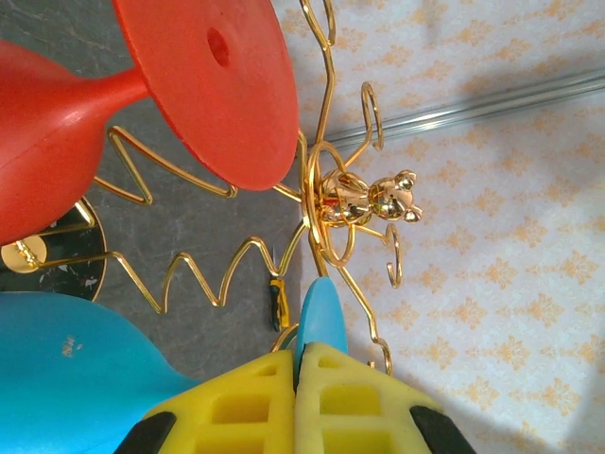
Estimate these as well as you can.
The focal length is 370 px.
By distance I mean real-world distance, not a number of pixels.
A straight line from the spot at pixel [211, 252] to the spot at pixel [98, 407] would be 456 millimetres long.
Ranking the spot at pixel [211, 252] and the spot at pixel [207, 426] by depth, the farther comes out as the spot at pixel [211, 252].
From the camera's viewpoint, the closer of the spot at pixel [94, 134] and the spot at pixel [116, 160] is the spot at pixel [94, 134].
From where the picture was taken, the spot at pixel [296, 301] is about 824 millimetres away.
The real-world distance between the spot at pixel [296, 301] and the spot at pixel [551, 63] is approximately 670 millimetres.
